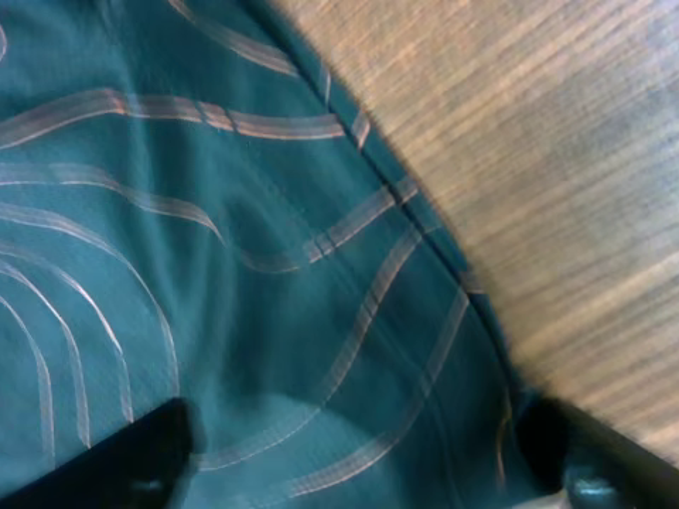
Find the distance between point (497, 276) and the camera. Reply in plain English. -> Close to 8.8 centimetres.
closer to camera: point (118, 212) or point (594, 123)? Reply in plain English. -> Point (594, 123) is closer to the camera.
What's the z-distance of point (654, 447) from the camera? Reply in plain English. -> Depth: 8.9 centimetres.
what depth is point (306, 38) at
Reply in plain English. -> I'd estimate 8.5 centimetres.
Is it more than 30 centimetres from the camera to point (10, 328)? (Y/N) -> N.
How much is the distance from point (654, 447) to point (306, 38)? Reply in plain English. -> They're about 10.6 centimetres apart.
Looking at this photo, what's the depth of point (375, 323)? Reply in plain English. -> 9.5 centimetres from the camera.
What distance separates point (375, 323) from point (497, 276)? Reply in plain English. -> It's about 2.6 centimetres.
